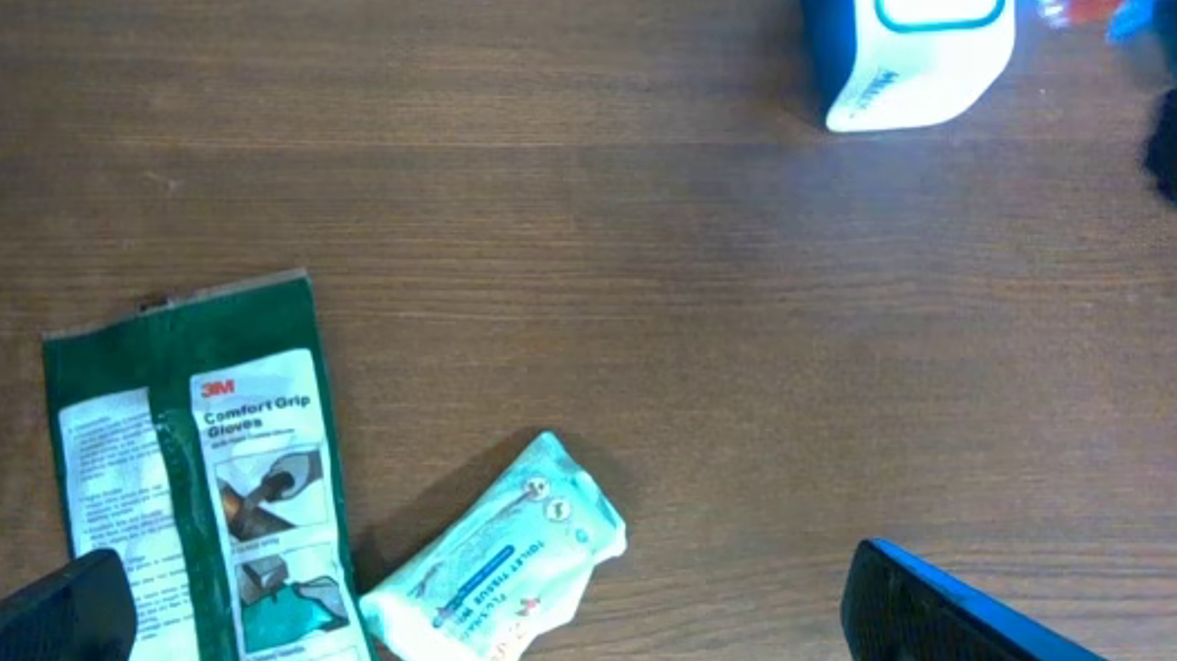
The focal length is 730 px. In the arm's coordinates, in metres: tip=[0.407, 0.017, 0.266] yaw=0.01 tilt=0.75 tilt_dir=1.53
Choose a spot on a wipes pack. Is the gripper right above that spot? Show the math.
Wipes pack: pixel (487, 588)
Going straight down, the gripper lands at: (466, 559)
Offset right in the picture ≈ 0.010 m
Offset up in the picture ≈ -0.012 m
Picture right, in the arm's axes = (cos(yaw), sin(yaw)) = (cos(0.01), sin(0.01)) = (1.000, 0.010)
Picture up, in the arm's axes = (-sin(yaw), cos(yaw)) = (-0.010, 1.000)
Move = offset right × picture right + offset up × picture up = 0.010 × (1.000, 0.010) + (-0.012) × (-0.010, 1.000) = (0.010, -0.012) m
Goal = tip + move = (0.407, 0.017) + (0.010, -0.012) = (0.417, 0.005) m
Distance to move = √(0.010² + (-0.012)²) = 0.016 m
Lined up (within 0.02 m)? 0.016 < 0.02, so yes
